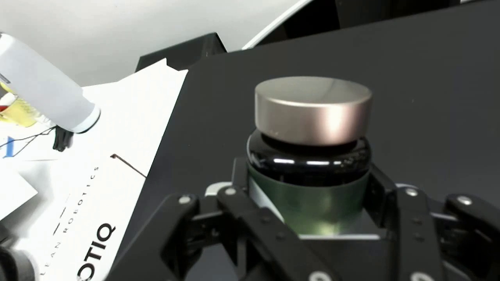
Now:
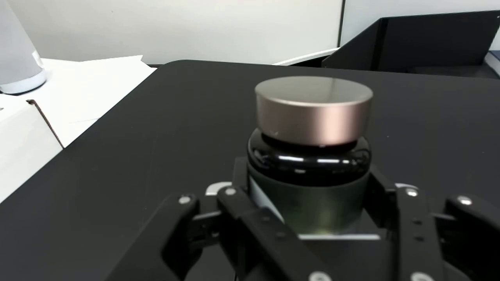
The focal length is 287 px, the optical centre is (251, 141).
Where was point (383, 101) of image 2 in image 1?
[405, 57]
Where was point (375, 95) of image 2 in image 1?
[396, 52]
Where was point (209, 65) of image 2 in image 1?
[230, 58]
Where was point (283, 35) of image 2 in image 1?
out of view
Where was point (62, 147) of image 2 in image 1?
[145, 177]
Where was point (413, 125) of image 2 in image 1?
[438, 81]
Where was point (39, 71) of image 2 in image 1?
[93, 107]
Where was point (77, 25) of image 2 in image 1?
[90, 30]
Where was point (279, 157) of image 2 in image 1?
moved
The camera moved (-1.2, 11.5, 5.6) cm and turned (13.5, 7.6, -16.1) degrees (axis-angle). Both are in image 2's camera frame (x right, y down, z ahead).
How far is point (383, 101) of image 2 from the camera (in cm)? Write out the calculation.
In image 1: (405, 57)
Lens distortion: small
Corrected for the turn = (405, 57) rotated by (-13.5, -7.6, 16.1) degrees = (363, 166)
Shift in y = 166 − 101 = 65 px
Pixels from centre = 166 − 141 = 25 px
Depth = (focal length × move down − pixels from centre × move ahead) / shift = (287 × 11.5 − 25 × 5.6) / 65 = (3300.5 − 140) / 65 = 3160.5 / 65 = 48.6 cm
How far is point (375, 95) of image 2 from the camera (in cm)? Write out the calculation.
In image 1: (396, 52)
Lens distortion: small
Corrected for the turn = (396, 52) rotated by (-13.5, -7.6, 16.1) degrees = (356, 159)
Shift in y = 159 − 95 = 64 px
Pixels from centre = 159 − 141 = 18 px
Depth = (focal length × move down − pixels from centre × move ahead) / shift = (287 × 11.5 − 18 × 5.6) / 64 = (3300.5 − 100.8) / 64 = 3199.7 / 64 = 50.0 cm
